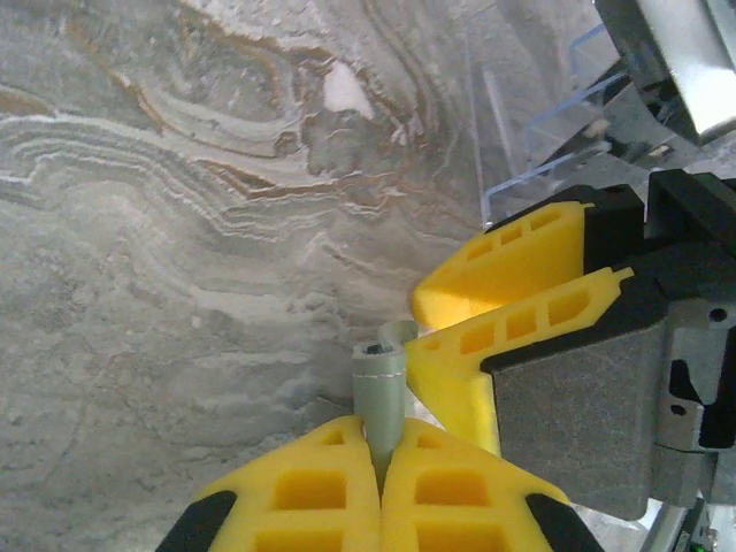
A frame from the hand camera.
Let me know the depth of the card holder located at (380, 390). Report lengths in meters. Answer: 0.080 m
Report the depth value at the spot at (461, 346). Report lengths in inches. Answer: 4.5 in
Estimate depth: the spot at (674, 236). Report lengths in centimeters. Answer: 12.0 cm
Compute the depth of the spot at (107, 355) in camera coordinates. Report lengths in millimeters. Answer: 93 mm
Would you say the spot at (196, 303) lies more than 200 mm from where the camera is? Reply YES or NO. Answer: NO
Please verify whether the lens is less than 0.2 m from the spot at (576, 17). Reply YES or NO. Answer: NO
